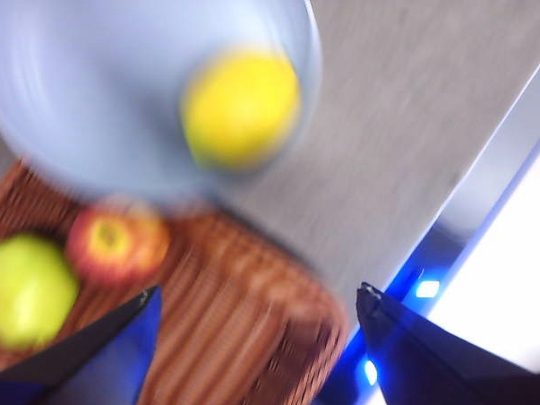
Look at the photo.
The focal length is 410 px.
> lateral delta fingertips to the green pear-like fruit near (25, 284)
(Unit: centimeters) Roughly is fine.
left 17 centimeters
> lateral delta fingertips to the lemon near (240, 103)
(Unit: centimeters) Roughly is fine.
left 1 centimeter
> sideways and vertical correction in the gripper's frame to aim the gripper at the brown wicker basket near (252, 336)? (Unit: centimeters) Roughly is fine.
left 1 centimeter, down 15 centimeters
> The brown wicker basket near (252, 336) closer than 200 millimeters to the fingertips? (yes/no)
no
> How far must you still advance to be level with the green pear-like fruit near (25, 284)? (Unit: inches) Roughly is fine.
6 inches
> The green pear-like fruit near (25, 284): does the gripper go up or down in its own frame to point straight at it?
down
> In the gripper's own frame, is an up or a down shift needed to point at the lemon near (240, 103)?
up
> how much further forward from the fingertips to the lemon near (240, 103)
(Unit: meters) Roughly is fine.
0.13 meters
